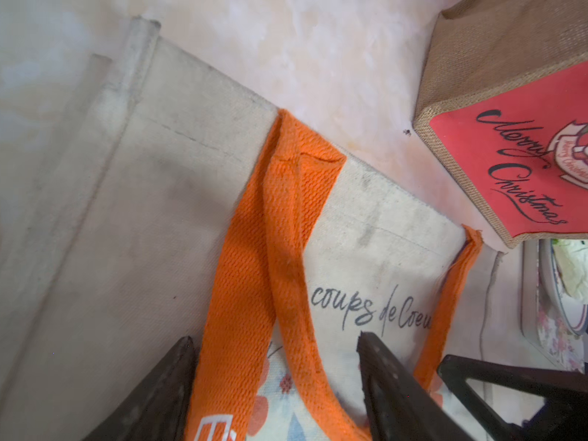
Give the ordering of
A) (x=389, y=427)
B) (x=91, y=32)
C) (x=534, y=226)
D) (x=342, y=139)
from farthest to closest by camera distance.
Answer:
(x=534, y=226), (x=342, y=139), (x=91, y=32), (x=389, y=427)

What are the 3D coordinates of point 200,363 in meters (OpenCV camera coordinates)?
(-0.038, 0.053, 0.098)

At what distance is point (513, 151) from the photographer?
264 mm

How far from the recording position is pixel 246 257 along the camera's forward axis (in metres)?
0.109

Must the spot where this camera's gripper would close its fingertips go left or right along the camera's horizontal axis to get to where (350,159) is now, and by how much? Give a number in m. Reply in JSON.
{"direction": "right", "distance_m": 0.035}

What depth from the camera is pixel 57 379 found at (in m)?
0.080

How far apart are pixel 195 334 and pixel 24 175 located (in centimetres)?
8.9

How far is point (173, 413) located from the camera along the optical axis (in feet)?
0.267

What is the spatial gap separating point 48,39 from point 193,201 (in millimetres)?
89

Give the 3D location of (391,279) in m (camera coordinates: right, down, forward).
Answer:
(0.063, 0.036, 0.169)

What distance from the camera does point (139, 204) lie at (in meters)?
0.092

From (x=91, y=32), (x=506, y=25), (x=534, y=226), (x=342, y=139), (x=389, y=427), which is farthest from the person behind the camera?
(x=534, y=226)

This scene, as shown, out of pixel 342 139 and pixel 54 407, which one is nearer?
pixel 54 407

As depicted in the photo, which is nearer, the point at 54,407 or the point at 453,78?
the point at 54,407

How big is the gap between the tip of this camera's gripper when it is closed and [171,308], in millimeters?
44

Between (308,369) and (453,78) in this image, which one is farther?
(453,78)

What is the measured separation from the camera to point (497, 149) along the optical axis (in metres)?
0.267

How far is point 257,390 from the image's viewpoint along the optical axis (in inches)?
4.23

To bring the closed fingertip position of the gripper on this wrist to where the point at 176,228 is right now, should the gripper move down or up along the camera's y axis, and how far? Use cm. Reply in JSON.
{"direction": "up", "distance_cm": 4.4}

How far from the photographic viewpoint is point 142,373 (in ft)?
0.303

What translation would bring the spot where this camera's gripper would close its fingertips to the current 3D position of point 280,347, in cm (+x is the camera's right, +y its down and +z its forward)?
(0.0, 1.3, 3.0)

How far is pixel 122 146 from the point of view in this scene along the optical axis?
0.292 ft

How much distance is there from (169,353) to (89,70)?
0.388ft

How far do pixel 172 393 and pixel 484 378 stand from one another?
181 millimetres

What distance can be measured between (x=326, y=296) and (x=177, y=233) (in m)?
0.087

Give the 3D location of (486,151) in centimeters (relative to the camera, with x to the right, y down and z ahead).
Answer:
(19.7, -6.7, 27.1)

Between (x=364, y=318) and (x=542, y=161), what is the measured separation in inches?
9.98
